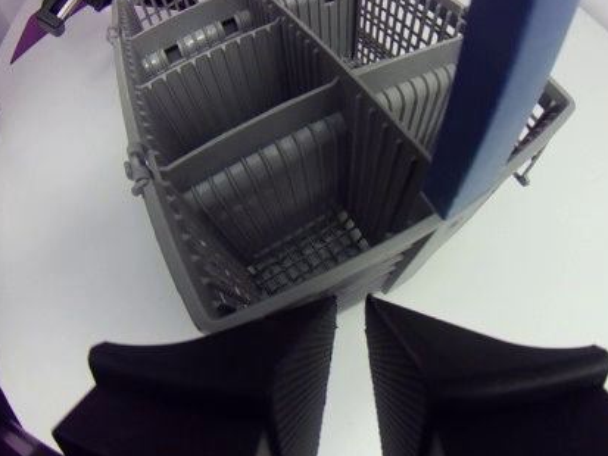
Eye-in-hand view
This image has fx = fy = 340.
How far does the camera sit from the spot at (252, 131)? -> Estimated at 5.2 inches.
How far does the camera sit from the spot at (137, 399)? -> Estimated at 1.6 inches.
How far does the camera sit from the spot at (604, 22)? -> Estimated at 11.2 inches.
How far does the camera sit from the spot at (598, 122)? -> Estimated at 8.7 inches.
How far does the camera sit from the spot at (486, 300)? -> Estimated at 7.1 inches.
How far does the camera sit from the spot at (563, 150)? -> Estimated at 8.4 inches.
